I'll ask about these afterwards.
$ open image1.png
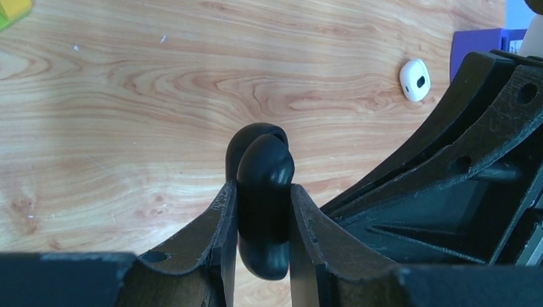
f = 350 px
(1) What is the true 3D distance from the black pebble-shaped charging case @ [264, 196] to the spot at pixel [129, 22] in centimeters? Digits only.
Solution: 20.2
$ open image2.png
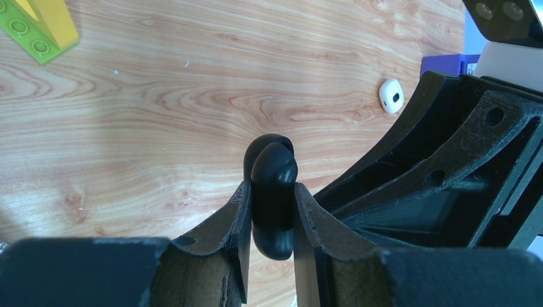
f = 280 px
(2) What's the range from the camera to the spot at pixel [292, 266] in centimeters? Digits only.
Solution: 37.3
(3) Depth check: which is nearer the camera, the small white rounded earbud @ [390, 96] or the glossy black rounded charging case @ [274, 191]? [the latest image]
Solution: glossy black rounded charging case
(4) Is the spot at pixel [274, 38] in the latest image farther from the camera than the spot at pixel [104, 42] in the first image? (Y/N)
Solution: Y
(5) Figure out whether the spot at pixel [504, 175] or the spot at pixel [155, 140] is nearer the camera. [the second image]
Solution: spot at pixel [504, 175]
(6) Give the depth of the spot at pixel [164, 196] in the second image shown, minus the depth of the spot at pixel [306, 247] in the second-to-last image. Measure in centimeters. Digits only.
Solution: 18.1
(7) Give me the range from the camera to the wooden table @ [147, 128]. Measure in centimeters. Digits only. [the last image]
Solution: 25.6
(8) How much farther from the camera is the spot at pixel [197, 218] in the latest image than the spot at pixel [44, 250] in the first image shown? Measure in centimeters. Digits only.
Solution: 5.4
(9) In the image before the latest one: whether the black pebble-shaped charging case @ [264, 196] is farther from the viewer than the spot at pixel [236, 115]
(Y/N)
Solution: N
